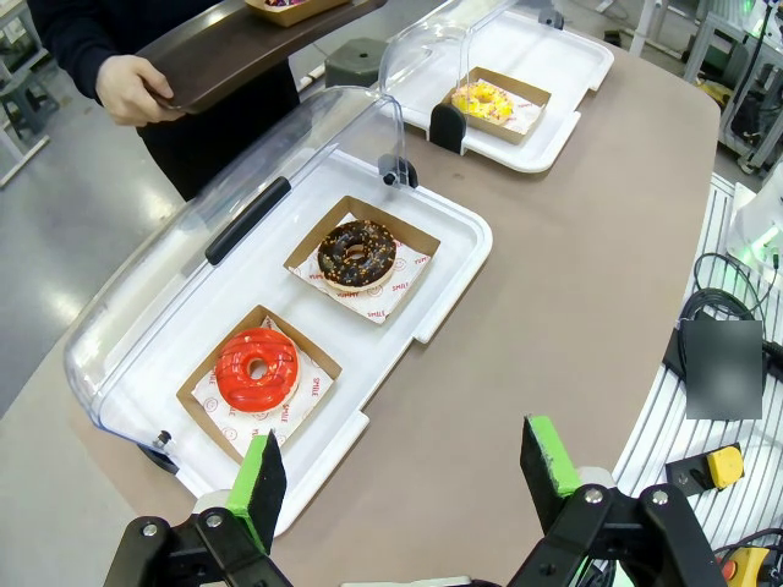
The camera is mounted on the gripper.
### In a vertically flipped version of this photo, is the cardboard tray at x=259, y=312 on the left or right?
left

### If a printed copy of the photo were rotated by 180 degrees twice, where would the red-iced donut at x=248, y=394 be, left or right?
left

